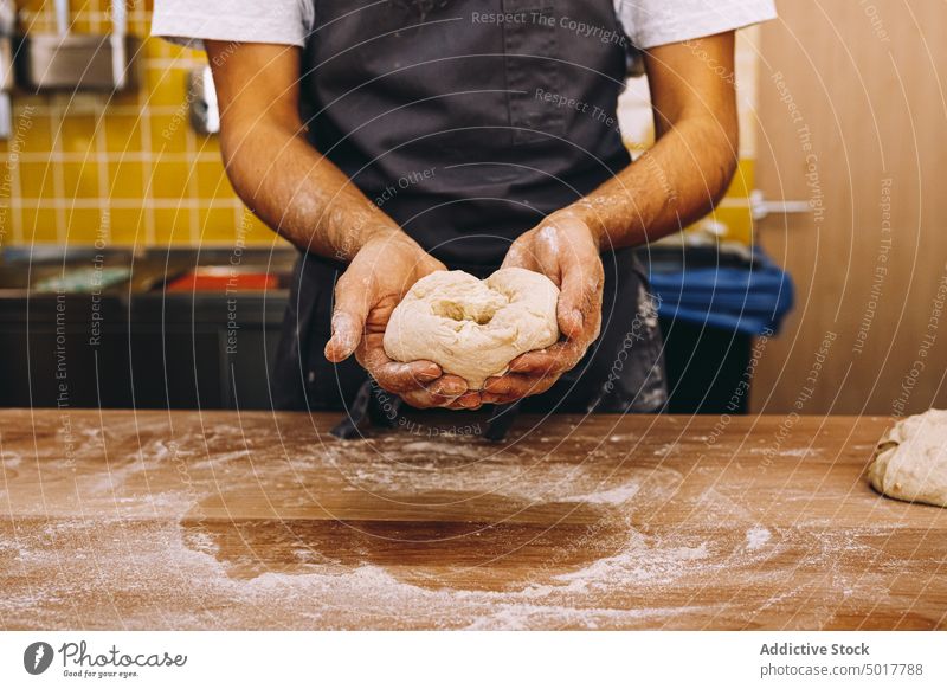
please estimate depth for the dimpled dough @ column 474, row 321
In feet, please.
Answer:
4.1
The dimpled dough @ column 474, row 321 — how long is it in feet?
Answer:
0.5
